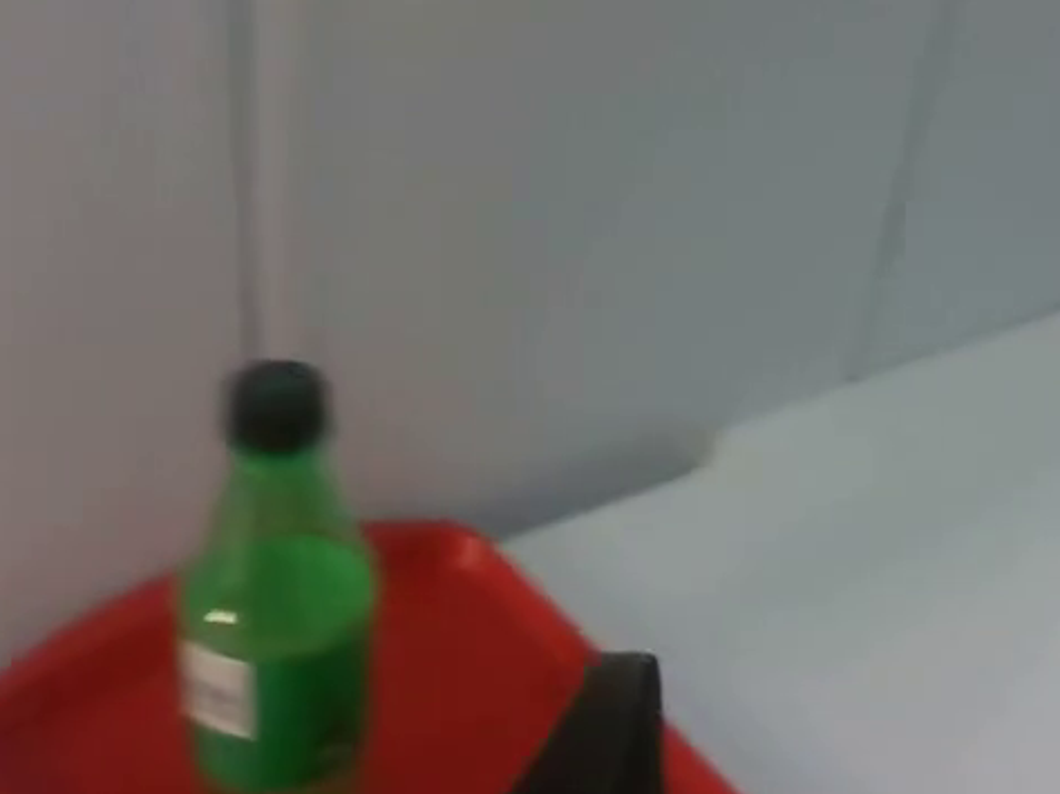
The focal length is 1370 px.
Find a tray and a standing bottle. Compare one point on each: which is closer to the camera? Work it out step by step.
Tray: at (490, 705), depth ≈ 61.9 cm
Standing bottle: at (273, 636), depth ≈ 42.4 cm
Comparison: 42.4 < 61.9
Closer to the camera: standing bottle
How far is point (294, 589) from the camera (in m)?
0.427
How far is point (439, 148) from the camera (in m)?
0.576
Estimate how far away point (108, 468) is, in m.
0.563
